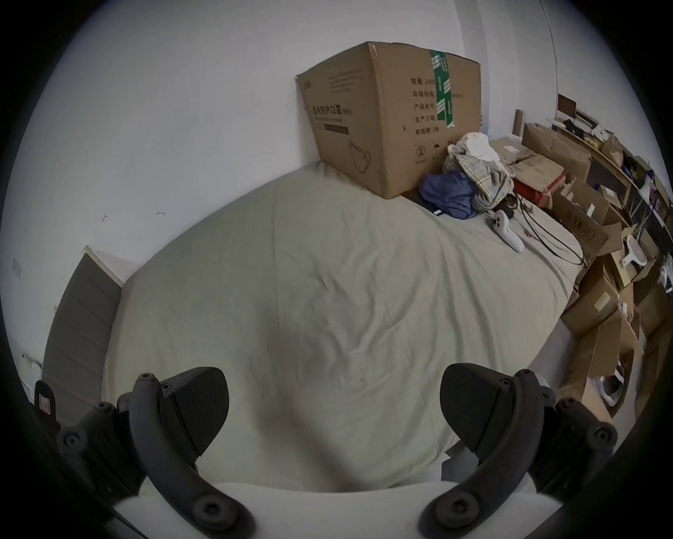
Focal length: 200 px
What's the distance from my viewpoint to pixel x=401, y=360? 0.318 m
Depth-wise, pixel x=482, y=303 or pixel x=352, y=113: which comes first? Pixel x=482, y=303
Order pixel x=292, y=171 and pixel x=192, y=281 by distance to the camera: which is closest? Pixel x=192, y=281
Quick check: how far is pixel x=352, y=113 from pixel x=501, y=192? 0.537 m
What's the z-distance of pixel x=443, y=317 from the camera? 0.347 m
